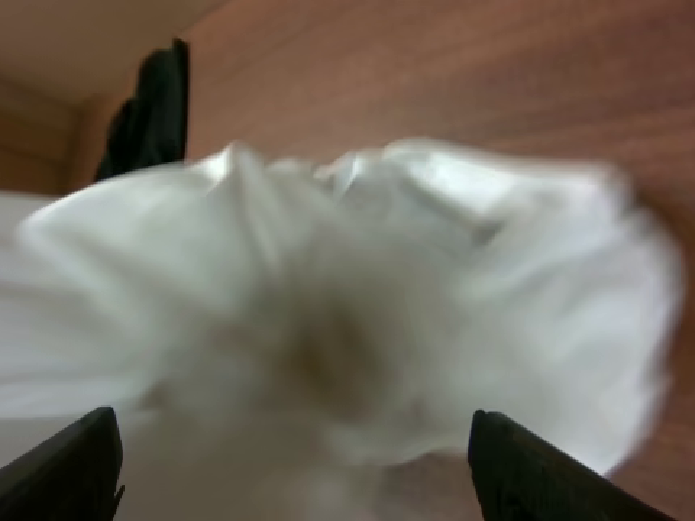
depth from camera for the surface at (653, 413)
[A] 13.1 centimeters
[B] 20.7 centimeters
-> B
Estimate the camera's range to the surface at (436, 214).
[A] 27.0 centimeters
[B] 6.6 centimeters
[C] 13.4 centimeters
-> A
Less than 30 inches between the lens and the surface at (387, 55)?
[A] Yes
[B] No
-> A
